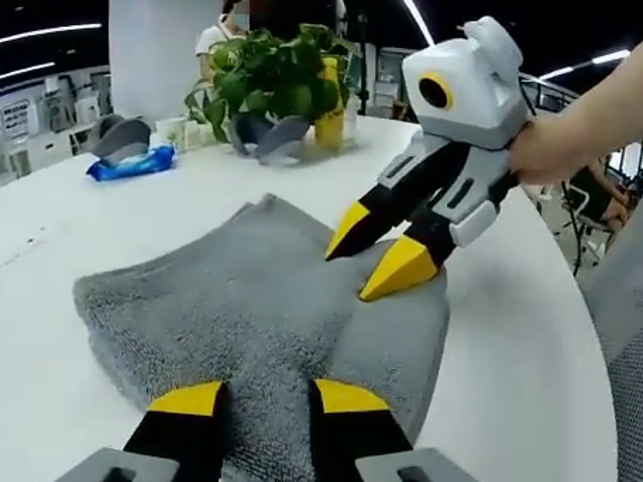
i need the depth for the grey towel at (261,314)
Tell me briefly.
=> It's about 14 centimetres away.
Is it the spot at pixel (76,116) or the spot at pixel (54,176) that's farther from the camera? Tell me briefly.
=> The spot at pixel (76,116), I'd say.
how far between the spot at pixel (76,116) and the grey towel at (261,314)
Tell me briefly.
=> I'd say 367 centimetres.
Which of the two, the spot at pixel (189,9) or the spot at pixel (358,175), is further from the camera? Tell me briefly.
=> The spot at pixel (189,9) is more distant.
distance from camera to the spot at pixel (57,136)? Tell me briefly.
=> 159 centimetres from the camera.
